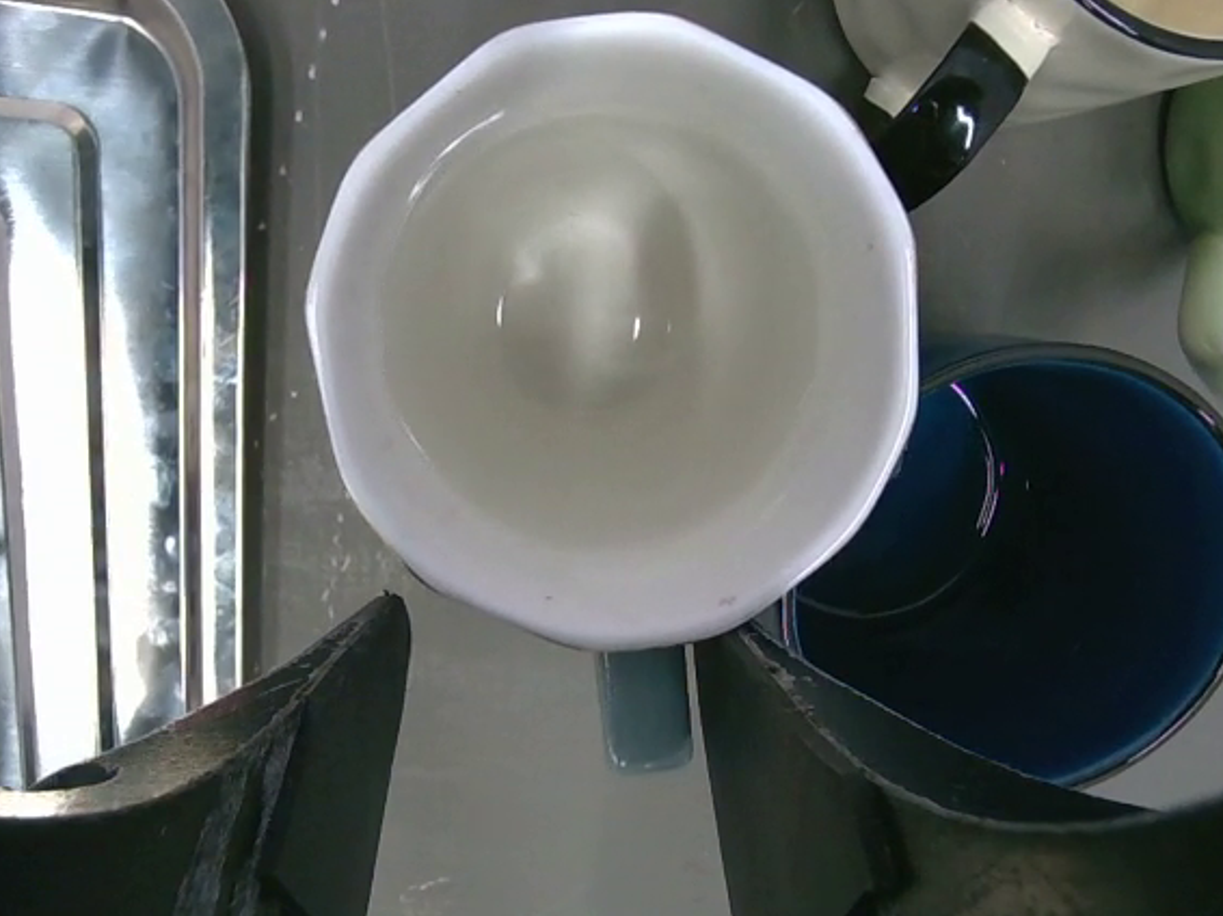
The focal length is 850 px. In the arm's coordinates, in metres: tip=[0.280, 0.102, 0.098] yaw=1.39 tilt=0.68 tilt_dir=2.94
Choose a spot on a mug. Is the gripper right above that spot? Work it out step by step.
Mug: at (964, 50)
Spot straight below the gripper: (550, 512)
Error right in the image ≈ 0.069 m
Error up in the image ≈ 0.096 m
Image right, in the arm's axes = (cos(yaw), sin(yaw)) = (cos(1.39), sin(1.39)) = (0.180, 0.984)
Image up, in the arm's axes = (-sin(yaw), cos(yaw)) = (-0.984, 0.180)
Move = error right × image right + error up × image up = 0.069 × (0.180, 0.984) + 0.096 × (-0.984, 0.180) = (-0.082, 0.085) m
New position = tip + move = (0.280, 0.102) + (-0.082, 0.085) = (0.198, 0.187) m
Length of the move = √((-0.082)² + 0.085²) = 0.118 m
Lined up (within 0.02 m)? 0.118 ≥ 0.02, so no
